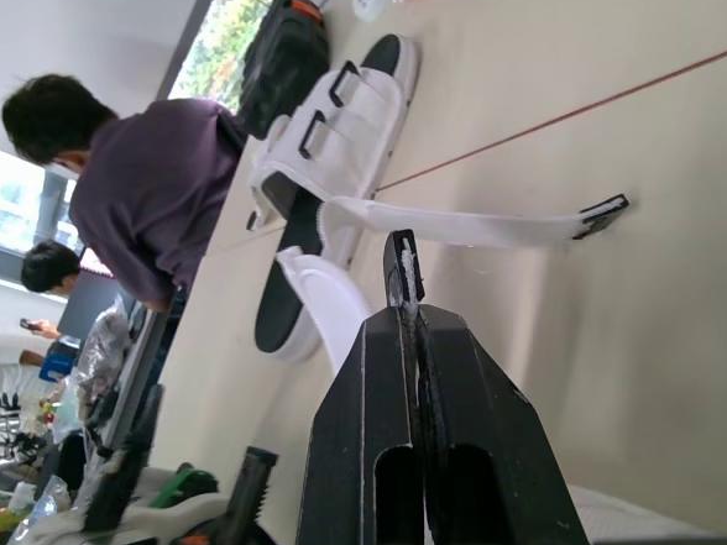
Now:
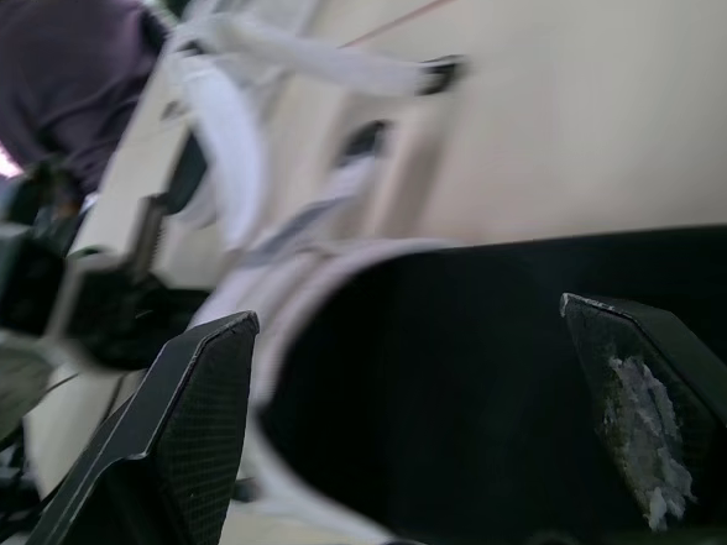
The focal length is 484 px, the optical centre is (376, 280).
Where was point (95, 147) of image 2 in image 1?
[182, 248]
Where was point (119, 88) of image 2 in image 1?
[201, 191]
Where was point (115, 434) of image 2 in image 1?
on the gripper
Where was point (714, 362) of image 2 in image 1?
on the gripper
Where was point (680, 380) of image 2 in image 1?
on the gripper
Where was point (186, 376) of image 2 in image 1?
on the gripper
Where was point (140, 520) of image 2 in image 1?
on the gripper
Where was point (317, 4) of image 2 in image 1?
[401, 120]
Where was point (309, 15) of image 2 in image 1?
[395, 132]
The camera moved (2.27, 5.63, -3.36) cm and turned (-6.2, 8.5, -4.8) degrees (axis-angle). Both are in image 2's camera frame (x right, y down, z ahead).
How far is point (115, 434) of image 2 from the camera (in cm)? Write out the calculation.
In image 1: it moves with the camera, so can't triangulate
Depth ≈ 6.3 cm
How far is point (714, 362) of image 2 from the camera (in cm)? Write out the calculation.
In image 1: it moves with the camera, so can't triangulate
Depth ≈ 6.6 cm
